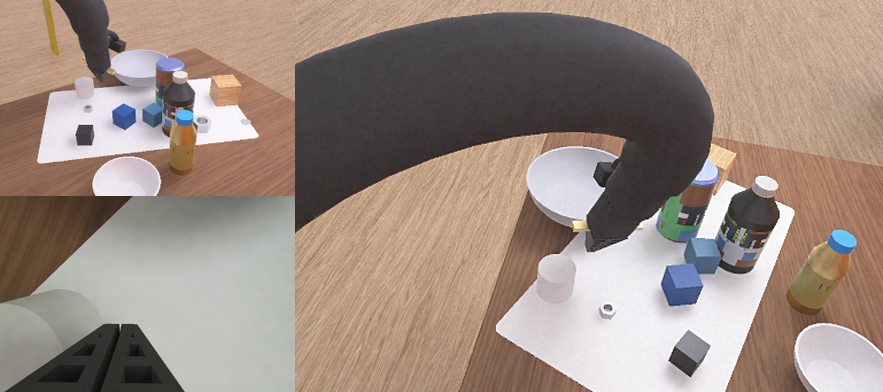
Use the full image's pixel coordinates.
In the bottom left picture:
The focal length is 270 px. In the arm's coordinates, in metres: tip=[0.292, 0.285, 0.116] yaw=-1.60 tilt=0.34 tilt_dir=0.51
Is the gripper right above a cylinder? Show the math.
Cylinder: pixel (21, 338)
Going straight down, the gripper lands at: (151, 307)
Offset right in the picture ≈ -0.043 m
Offset up in the picture ≈ -0.005 m
Picture right, in the arm's axes = (cos(yaw), sin(yaw)) = (cos(-1.60), sin(-1.60)) = (-0.029, -1.000)
Picture up, in the arm's axes = (-sin(yaw), cos(yaw)) = (1.000, -0.029)
Move = offset right · picture right + offset up · picture up = -0.043 · (-0.029, -1.000) + (-0.005) · (1.000, -0.029) = (-0.004, 0.043) m
New position = tip + move = (0.292, 0.285) + (-0.004, 0.043) = (0.288, 0.328) m
Length of the move = √((-0.004)² + 0.043²) = 0.043 m
Lined up (within 0.02 m)? 0.043 ≥ 0.02, so no
